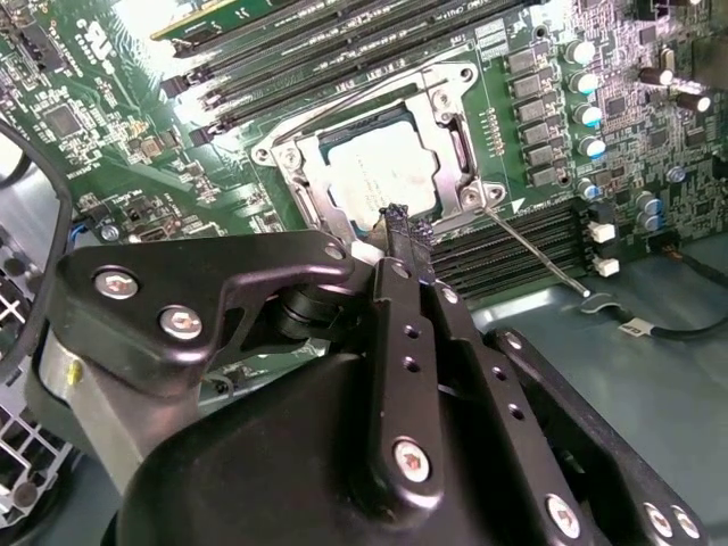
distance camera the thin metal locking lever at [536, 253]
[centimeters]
22.5 centimetres
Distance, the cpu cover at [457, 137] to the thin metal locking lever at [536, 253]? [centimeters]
7.3 centimetres
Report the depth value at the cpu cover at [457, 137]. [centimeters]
19.6 centimetres
